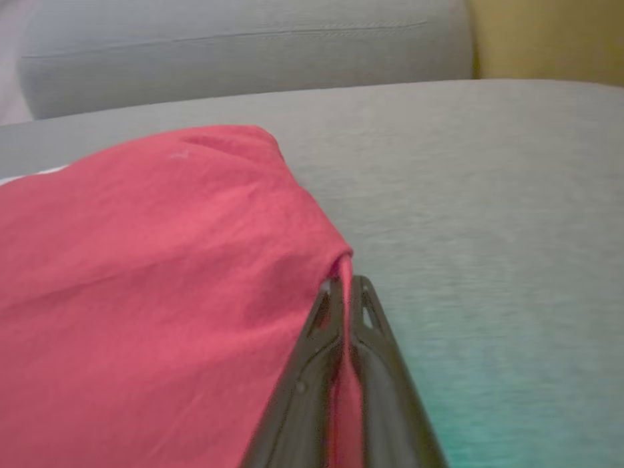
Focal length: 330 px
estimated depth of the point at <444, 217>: 15.9cm
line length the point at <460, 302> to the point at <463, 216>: 4.9cm
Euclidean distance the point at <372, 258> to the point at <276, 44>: 30.6cm
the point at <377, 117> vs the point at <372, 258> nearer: the point at <372, 258>
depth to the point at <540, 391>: 10.0cm
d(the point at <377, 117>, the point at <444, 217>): 9.3cm
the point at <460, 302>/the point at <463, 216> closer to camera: the point at <460, 302>
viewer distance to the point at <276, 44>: 36.2cm
